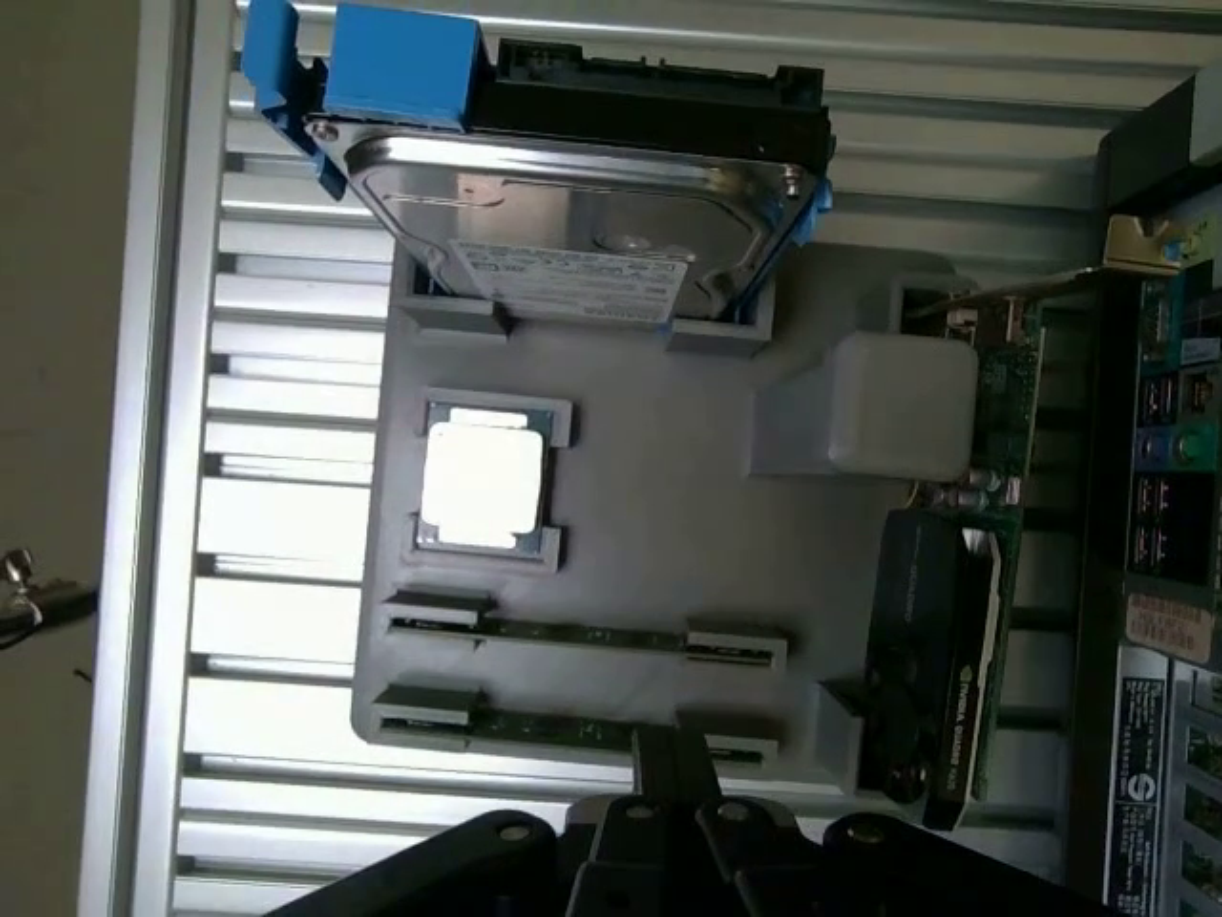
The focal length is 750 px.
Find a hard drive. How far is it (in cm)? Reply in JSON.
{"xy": [558, 182], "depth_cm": 14.8}
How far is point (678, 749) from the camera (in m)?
0.141
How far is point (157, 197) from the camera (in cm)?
29.5
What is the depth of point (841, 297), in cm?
29.1
